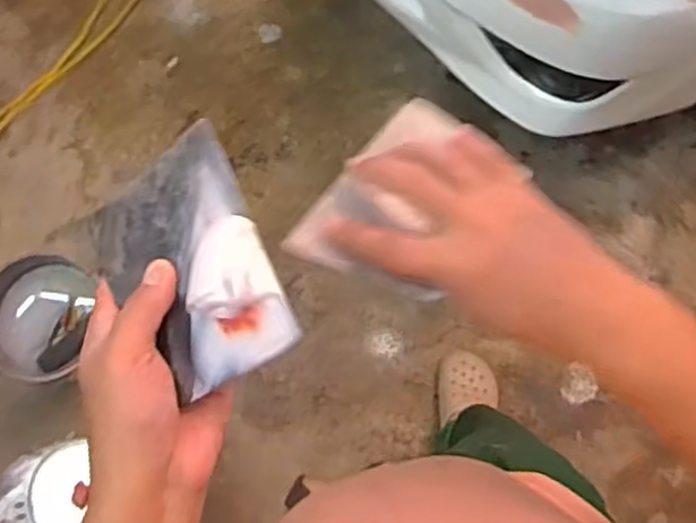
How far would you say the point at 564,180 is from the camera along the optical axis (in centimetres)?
172.0

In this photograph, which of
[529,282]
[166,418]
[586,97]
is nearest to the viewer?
[166,418]

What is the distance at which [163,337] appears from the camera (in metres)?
0.413

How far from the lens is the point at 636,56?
3.858 ft

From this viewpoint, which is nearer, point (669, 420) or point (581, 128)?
point (669, 420)

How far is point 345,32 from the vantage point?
72.34 inches

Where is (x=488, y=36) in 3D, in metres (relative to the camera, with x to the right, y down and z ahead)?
(0.245, -0.392, 1.351)

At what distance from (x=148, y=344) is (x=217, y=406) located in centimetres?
5.4

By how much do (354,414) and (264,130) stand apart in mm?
673

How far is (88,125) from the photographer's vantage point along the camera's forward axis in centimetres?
175.8

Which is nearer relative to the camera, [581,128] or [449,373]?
[581,128]

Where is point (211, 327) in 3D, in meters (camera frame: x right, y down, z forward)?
(-0.072, 0.035, 0.406)

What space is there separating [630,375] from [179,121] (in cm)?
149.2

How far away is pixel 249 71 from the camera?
1.811 meters

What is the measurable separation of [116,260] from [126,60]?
1.481 metres

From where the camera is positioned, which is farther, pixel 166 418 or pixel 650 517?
pixel 650 517

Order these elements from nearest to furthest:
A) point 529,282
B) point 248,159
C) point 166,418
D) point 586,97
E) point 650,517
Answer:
point 166,418 < point 529,282 < point 586,97 < point 650,517 < point 248,159

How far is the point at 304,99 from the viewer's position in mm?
1807

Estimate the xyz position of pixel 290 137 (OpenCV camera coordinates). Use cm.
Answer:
(-13.2, -28.3, 177.3)

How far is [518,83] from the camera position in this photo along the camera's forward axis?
138.6 centimetres

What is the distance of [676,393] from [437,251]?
148 mm

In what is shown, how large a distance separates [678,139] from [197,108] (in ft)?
3.533

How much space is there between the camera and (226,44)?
1.831m
